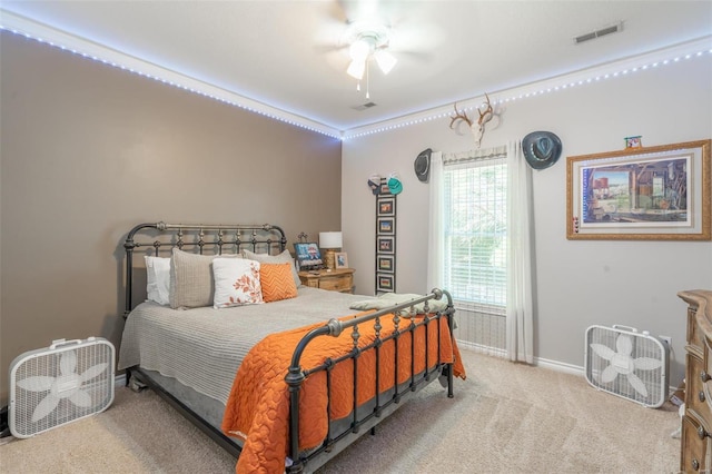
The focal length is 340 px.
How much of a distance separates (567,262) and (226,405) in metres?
3.08

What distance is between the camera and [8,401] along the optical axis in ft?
7.69

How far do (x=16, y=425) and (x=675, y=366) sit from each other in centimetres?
468

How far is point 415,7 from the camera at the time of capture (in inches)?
86.4

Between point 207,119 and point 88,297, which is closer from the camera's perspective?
point 88,297

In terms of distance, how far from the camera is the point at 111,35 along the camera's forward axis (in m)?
2.55

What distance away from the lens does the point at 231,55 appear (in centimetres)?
282

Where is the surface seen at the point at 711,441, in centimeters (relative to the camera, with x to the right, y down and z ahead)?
(121, 70, 115)

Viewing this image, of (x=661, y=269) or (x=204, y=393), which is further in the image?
(x=661, y=269)

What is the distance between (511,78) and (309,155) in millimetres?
2461

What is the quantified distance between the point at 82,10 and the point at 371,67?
2.11 meters

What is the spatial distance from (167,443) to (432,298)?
1951mm

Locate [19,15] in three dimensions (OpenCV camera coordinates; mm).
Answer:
(-2317, -1528, 2330)

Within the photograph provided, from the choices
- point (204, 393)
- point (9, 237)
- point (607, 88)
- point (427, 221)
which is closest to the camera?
point (204, 393)

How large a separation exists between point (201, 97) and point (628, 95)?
387cm

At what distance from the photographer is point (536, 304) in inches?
131

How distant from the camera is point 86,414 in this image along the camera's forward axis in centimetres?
237

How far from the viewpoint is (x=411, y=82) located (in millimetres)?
3328

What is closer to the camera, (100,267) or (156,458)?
(156,458)

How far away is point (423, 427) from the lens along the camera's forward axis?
2234 millimetres

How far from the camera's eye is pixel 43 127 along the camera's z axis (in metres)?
2.47

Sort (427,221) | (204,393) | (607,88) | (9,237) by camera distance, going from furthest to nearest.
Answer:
(427,221), (607,88), (9,237), (204,393)

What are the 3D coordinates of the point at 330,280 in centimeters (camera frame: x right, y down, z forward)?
(-30, 53, 412)
